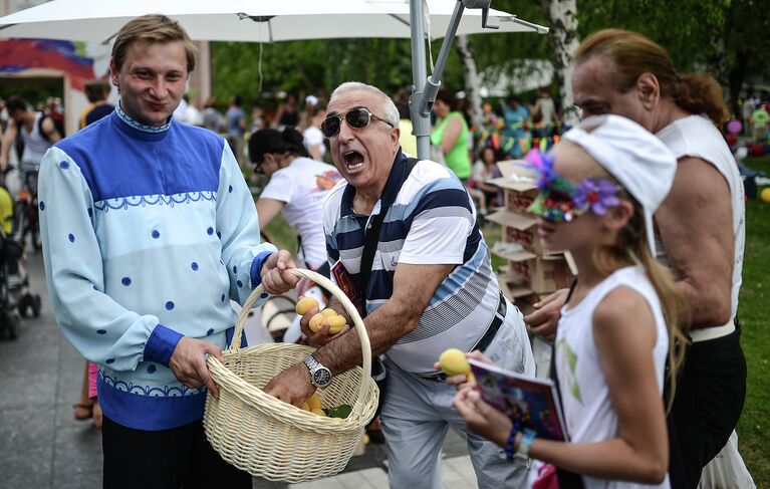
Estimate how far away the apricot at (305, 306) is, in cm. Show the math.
Edge pixels: (295, 306), (319, 306)
Actual size ≈ 8.0 cm
Apparent size = 319 − 295 = 24 px
Focal length ≈ 810 px
Depth = focal length × actual size ÷ apparent size = 810 × 8.0 ÷ 24 = 270.0 cm
